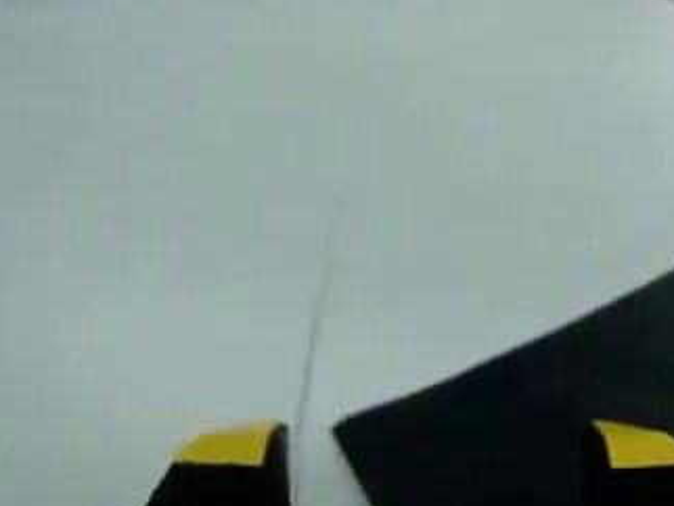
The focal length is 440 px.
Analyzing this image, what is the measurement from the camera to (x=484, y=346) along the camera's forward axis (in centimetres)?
16.2

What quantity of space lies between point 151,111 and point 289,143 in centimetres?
10.1

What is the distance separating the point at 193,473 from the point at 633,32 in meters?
0.644

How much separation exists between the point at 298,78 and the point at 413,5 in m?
0.197

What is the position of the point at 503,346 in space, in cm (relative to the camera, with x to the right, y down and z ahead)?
(6.3, 3.7, 16.1)

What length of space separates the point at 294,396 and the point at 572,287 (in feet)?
0.423

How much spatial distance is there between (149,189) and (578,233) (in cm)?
22.1

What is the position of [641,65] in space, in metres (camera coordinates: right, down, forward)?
(0.316, -0.205, 0.362)

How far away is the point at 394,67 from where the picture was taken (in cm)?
29.7

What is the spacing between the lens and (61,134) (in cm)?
24.5

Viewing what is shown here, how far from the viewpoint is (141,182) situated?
0.216m

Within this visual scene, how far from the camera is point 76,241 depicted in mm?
190

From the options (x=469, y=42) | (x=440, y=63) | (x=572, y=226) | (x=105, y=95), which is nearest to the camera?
(x=572, y=226)

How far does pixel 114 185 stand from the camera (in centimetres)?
21.5

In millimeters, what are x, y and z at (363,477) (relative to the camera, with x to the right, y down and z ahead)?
(5, 72, 130)

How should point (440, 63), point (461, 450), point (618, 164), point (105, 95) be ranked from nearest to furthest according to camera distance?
point (461, 450), point (618, 164), point (105, 95), point (440, 63)

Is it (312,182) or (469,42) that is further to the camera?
(469,42)

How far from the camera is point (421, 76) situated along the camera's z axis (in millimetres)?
292

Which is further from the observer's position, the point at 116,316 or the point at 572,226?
the point at 572,226

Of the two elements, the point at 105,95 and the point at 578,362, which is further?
the point at 105,95

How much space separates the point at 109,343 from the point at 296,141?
0.143 m

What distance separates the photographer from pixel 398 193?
0.704 feet

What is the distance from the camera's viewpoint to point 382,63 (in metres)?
0.301
